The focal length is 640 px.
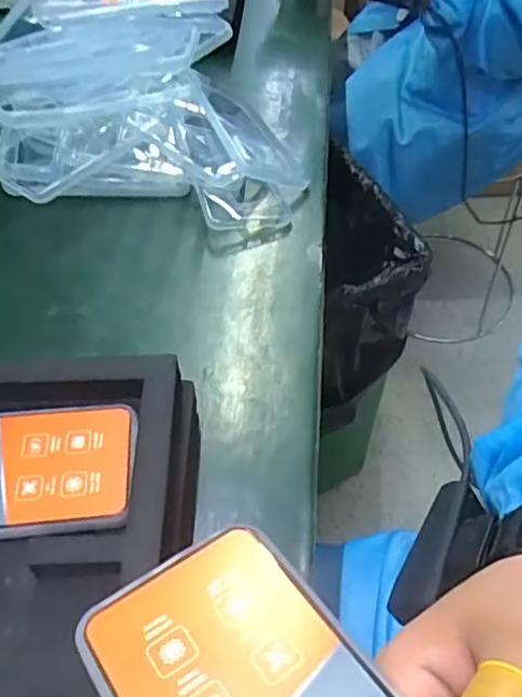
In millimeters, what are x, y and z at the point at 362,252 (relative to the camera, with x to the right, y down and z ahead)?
(142, -129, 864)

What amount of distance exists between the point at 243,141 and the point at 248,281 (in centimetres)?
15.5

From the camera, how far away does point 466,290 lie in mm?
1630

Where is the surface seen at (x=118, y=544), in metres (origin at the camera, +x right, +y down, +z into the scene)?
(-0.074, 0.105, 0.344)

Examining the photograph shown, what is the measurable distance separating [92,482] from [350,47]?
1.136 metres

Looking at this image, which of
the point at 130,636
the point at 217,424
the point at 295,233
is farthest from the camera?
the point at 295,233

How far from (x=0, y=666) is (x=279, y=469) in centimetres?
19.8

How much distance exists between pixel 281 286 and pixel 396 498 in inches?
32.60

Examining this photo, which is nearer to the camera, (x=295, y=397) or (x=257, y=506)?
(x=257, y=506)

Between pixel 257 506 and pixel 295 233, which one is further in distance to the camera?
pixel 295 233

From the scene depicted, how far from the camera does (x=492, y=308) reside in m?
1.559

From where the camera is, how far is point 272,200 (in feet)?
2.023

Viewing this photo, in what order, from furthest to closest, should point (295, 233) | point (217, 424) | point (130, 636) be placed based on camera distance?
point (295, 233) → point (217, 424) → point (130, 636)

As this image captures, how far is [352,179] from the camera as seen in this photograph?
882 mm

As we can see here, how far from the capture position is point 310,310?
0.535 m

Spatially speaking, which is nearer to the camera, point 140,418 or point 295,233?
point 140,418

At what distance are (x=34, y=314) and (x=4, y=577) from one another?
23.9 cm

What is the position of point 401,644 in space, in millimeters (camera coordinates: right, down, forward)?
(53, 110, 228)

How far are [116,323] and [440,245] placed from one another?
1422mm

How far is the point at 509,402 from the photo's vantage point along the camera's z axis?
1.143ft

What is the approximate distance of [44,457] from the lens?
389 millimetres

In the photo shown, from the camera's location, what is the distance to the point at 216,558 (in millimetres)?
251

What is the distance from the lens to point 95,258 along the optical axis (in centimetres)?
58.3
